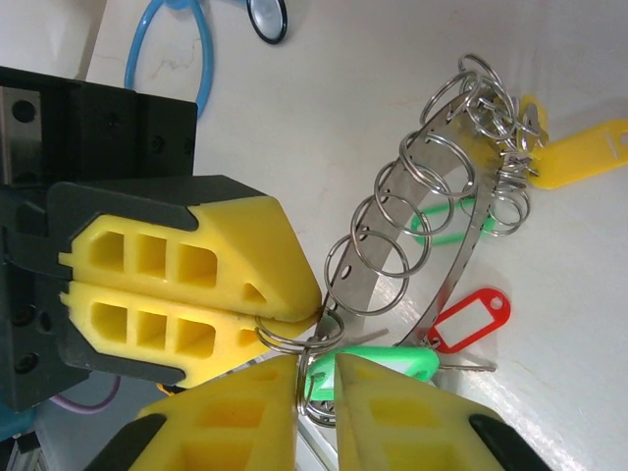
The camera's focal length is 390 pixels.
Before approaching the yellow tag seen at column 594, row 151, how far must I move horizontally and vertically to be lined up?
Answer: right: 13.1 centimeters; up: 2.7 centimeters
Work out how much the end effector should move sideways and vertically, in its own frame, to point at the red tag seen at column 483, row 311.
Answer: right: 9.4 centimeters; down: 6.3 centimeters
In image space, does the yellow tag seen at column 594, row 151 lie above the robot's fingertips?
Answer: yes
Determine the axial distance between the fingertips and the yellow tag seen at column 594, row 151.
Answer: 11.2 centimeters
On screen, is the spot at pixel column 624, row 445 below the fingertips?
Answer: yes
